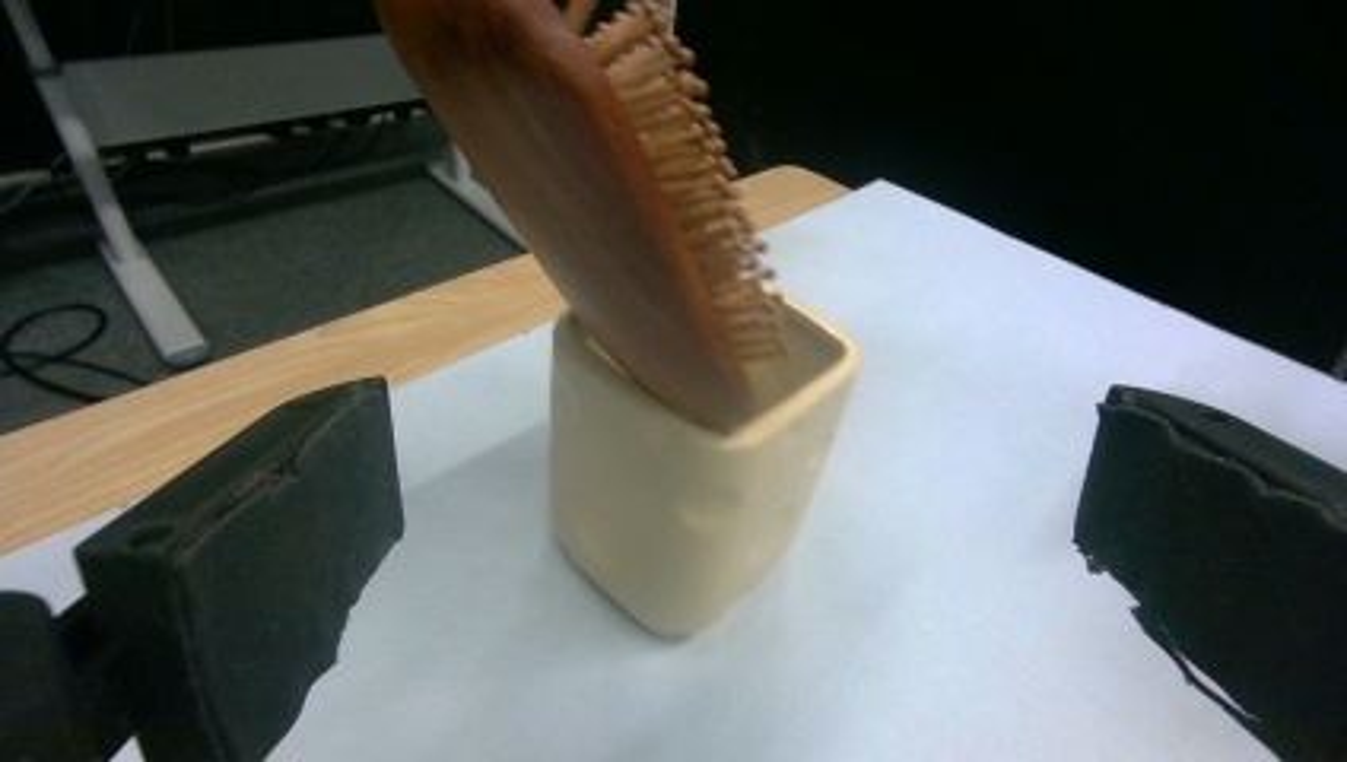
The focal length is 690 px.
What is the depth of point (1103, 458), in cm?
8.3
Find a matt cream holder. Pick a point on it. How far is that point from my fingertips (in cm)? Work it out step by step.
Where the fingertips would meet: pixel (732, 427), depth: about 11.4 cm
Matt cream holder: pixel (690, 477), depth: about 20.3 cm
Forward = object depth - fingertip depth = 20.3 - 11.4 = 8.9 cm
Right of the fingertips: about -0.5 cm
Down from the fingertips: about 2.1 cm
Distance = sqrt(forward^2 + right^2 + down^2) = sqrt(8.9^2 + (-0.5)^2 + 2.1^2) = 9.2 cm
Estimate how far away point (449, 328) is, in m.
0.42
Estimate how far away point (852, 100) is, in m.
1.27
